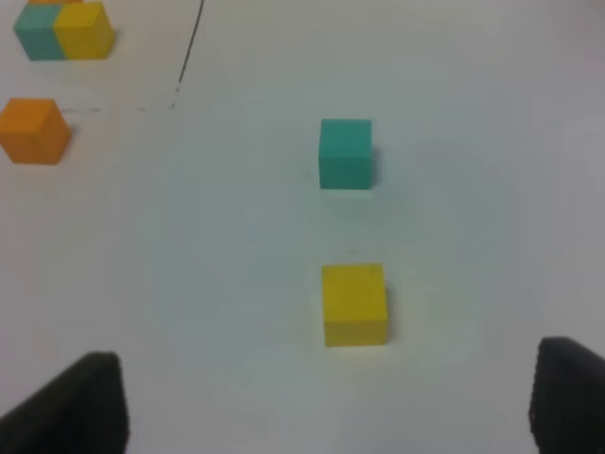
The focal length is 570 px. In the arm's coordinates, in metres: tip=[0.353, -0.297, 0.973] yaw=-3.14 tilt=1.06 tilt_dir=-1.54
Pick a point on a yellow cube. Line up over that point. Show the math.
Yellow cube: pixel (354, 304)
Going straight down, the gripper lands: below the picture
Offset right in the picture ≈ 0.020 m
Offset up in the picture ≈ 0.134 m
Picture right, in the arm's axes = (cos(yaw), sin(yaw)) = (cos(-3.14), sin(-3.14)) = (-1.000, -0.002)
Picture up, in the arm's axes = (-sin(yaw), cos(yaw)) = (0.002, -1.000)
Move = offset right * picture right + offset up * picture up = 0.020 * (-1.000, -0.002) + 0.134 * (0.002, -1.000) = (-0.020, -0.134) m
New position = tip + move = (0.353, -0.297) + (-0.020, -0.134) = (0.333, -0.431) m
Distance to move = sqrt((-0.020)^2 + (-0.134)^2) = 0.135 m
Lined up before the move (within 0.02 m)? 0.135 >= 0.02, so no
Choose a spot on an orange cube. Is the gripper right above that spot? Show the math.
Orange cube: pixel (33, 130)
Going straight down, the gripper lands: below the picture
Offset right in the picture ≈ -0.225 m
Offset up in the picture ≈ 0.296 m
Picture right, in the arm's axes = (cos(yaw), sin(yaw)) = (cos(-3.14), sin(-3.14)) = (-1.000, -0.002)
Picture up, in the arm's axes = (-sin(yaw), cos(yaw)) = (0.002, -1.000)
Move = offset right * picture right + offset up * picture up = -0.225 * (-1.000, -0.002) + 0.296 * (0.002, -1.000) = (0.226, -0.296) m
New position = tip + move = (0.353, -0.297) + (0.226, -0.296) = (0.579, -0.593) m
Distance to move = sqrt(0.226^2 + (-0.296)^2) = 0.372 m
Lined up (within 0.02 m)? 0.372 >= 0.02, so no
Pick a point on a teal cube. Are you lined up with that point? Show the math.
Teal cube: pixel (345, 154)
Going straight down, the gripper lands: below the picture
Offset right in the picture ≈ 0.021 m
Offset up in the picture ≈ 0.262 m
Picture right, in the arm's axes = (cos(yaw), sin(yaw)) = (cos(-3.14), sin(-3.14)) = (-1.000, -0.002)
Picture up, in the arm's axes = (-sin(yaw), cos(yaw)) = (0.002, -1.000)
Move = offset right * picture right + offset up * picture up = 0.021 * (-1.000, -0.002) + 0.262 * (0.002, -1.000) = (-0.020, -0.262) m
New position = tip + move = (0.353, -0.297) + (-0.020, -0.262) = (0.333, -0.559) m
Distance to move = sqrt((-0.020)^2 + (-0.262)^2) = 0.263 m
Lined up (within 0.02 m)? 0.263 >= 0.02, so no
